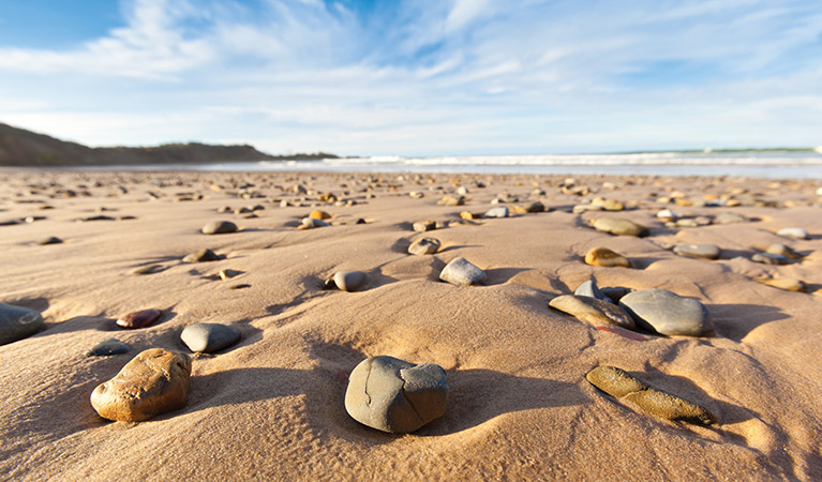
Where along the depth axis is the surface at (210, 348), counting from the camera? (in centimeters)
~39 cm
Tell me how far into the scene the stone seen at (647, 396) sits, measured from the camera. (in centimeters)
~31 cm
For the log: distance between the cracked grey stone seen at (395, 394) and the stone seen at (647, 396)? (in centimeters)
~17 cm
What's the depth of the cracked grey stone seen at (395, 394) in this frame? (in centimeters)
~30 cm
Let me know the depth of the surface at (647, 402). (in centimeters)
~31 cm
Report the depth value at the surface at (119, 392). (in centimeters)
~30 cm
